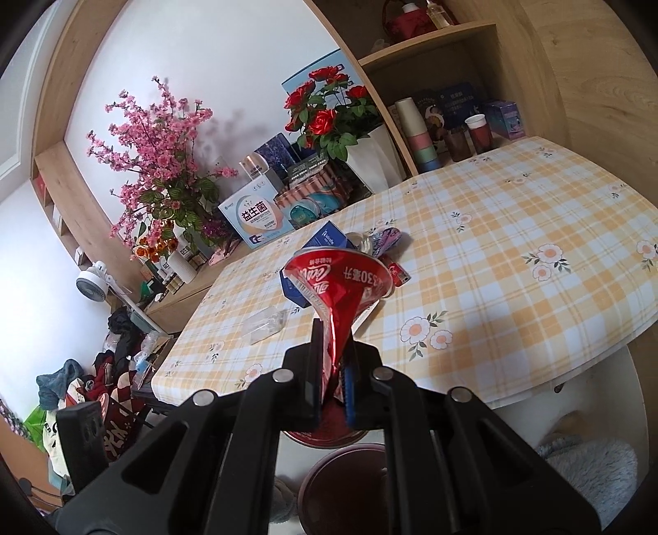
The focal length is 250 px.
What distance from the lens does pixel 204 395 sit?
6.4cm

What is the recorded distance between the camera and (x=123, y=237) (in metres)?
1.654

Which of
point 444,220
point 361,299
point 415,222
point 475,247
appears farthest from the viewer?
point 415,222

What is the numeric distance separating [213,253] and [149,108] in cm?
96.7

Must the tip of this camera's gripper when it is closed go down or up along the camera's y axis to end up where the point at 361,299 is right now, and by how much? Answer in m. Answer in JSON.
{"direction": "up", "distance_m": 0.022}

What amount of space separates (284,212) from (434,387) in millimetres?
716

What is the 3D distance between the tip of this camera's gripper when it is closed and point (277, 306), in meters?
0.392

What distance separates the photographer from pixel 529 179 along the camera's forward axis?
1.187ft

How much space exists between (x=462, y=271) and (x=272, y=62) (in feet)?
3.413

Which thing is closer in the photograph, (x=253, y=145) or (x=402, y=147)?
(x=402, y=147)

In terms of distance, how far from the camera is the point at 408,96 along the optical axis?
75.8 cm

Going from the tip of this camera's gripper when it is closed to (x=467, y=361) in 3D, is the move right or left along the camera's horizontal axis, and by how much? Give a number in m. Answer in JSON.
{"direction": "right", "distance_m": 0.139}

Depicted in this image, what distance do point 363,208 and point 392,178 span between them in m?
0.143

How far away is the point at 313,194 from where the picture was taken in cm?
74.2

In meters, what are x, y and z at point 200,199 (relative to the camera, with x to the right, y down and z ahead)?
(-0.693, -0.346, 1.207)

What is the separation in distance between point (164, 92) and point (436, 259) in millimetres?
1420

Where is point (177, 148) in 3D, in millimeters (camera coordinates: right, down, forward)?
(-706, -531, 927)

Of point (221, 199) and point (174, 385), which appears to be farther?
point (221, 199)

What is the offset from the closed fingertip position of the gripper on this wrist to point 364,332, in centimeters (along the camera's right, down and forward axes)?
(4.6, 5.5, 20.0)

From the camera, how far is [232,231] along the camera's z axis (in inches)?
48.20

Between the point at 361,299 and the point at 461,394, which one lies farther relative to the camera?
the point at 361,299

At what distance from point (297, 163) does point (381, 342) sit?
768 mm

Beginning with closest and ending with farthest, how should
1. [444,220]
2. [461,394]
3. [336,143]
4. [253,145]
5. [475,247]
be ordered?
[461,394] → [475,247] → [444,220] → [336,143] → [253,145]

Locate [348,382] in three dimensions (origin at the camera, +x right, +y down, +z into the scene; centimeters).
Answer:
(0.6, 3.8, 7.6)

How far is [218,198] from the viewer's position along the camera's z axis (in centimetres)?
123.5

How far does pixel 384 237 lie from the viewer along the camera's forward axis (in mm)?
440

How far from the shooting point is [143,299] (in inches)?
62.01
